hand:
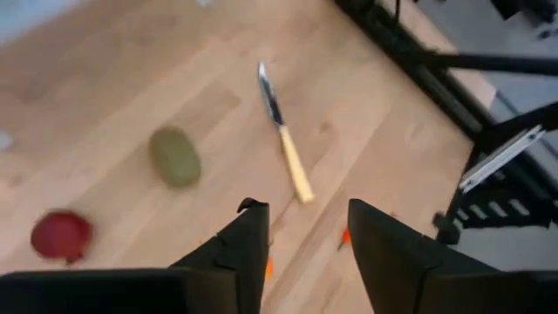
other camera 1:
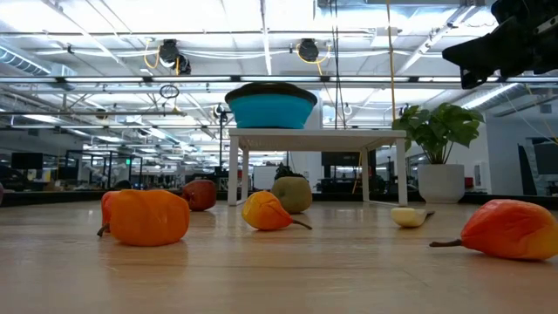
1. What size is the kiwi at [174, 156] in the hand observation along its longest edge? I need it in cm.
Around 6.9 cm
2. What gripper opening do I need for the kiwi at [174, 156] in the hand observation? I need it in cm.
Around 4.7 cm
